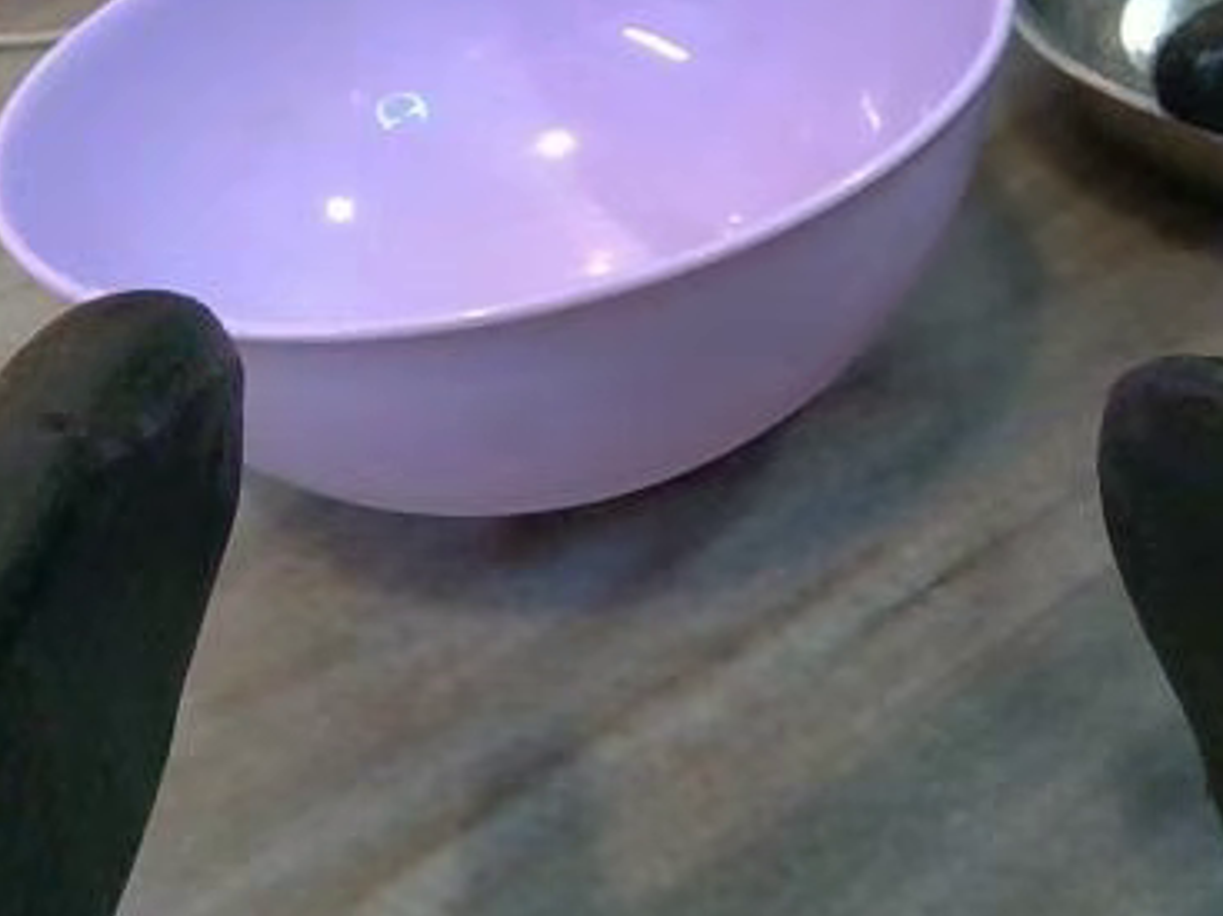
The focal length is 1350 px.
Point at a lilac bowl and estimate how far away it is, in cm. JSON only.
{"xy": [508, 134], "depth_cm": 25.5}
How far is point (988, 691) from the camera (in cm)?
16.1
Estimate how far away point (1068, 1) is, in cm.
25.3
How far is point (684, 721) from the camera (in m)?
0.166
